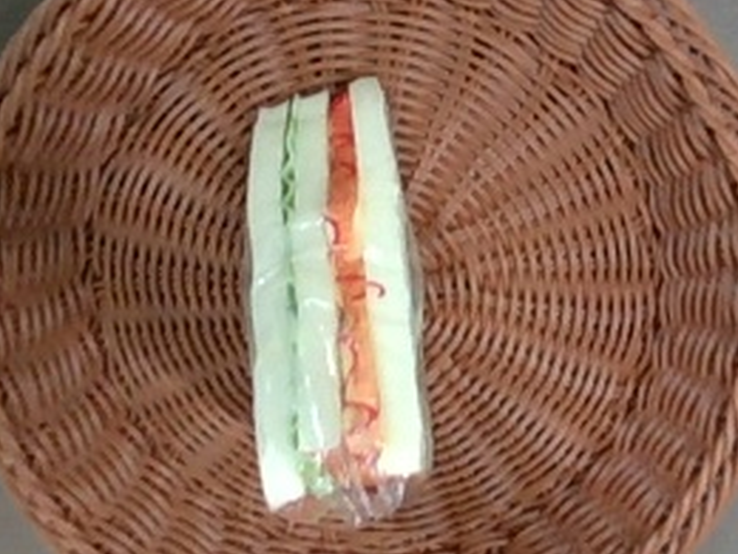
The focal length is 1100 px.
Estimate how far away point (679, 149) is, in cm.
38.3
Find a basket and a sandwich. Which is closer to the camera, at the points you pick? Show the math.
Basket: at (625, 475), depth ≈ 41.7 cm
Sandwich: at (336, 305), depth ≈ 33.3 cm
Comparison: 33.3 < 41.7
Closer to the camera: sandwich
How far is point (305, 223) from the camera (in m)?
0.348
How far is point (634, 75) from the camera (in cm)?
38.0
